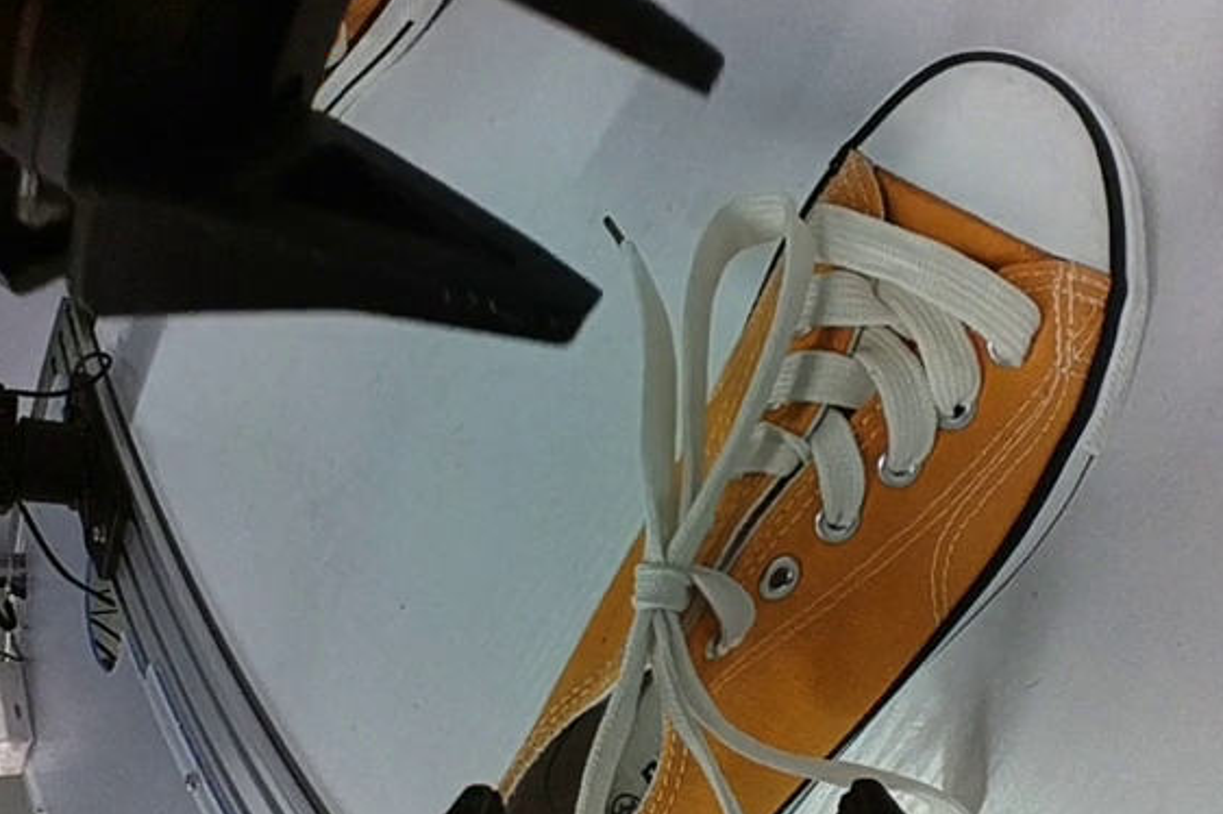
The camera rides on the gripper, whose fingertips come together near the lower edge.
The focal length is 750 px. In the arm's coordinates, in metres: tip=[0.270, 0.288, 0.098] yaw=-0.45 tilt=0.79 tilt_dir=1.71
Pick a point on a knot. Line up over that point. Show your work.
Knot: at (662, 586)
Going straight down, the gripper lands at: (837, 719)
Gap right in the image ~ -0.017 m
Gap up in the image ~ 0.031 m
Image right, in the arm's axes = (cos(yaw), sin(yaw)) = (cos(-0.45), sin(-0.45)) = (0.900, -0.435)
Image up, in the arm's axes = (-sin(yaw), cos(yaw)) = (0.435, 0.900)
Move = gap right * image right + gap up * image up = -0.017 * (0.900, -0.435) + 0.031 * (0.435, 0.900) = (-0.002, 0.035) m
New position = tip + move = (0.270, 0.288) + (-0.002, 0.035) = (0.268, 0.323) m
Length of the move = sqrt((-0.002)**2 + 0.035**2) = 0.035 m
Lined up already (within 0.02 m)? 0.035 >= 0.02, so no
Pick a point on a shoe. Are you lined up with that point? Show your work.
Shoe: at (904, 423)
Going straight down, the gripper lands at: (837, 719)
Gap right in the image ~ 0.018 m
Gap up in the image ~ 0.061 m
Image right, in the arm's axes = (cos(yaw), sin(yaw)) = (cos(-0.45), sin(-0.45)) = (0.900, -0.435)
Image up, in the arm's axes = (-sin(yaw), cos(yaw)) = (0.435, 0.900)
Move = gap right * image right + gap up * image up = 0.018 * (0.900, -0.435) + 0.061 * (0.435, 0.900) = (0.043, 0.047) m
New position = tip + move = (0.270, 0.288) + (0.043, 0.047) = (0.313, 0.335) m
Length of the move = sqrt(0.043**2 + 0.047**2) = 0.064 m
Lined up (within 0.02 m)? 0.064 >= 0.02, so no
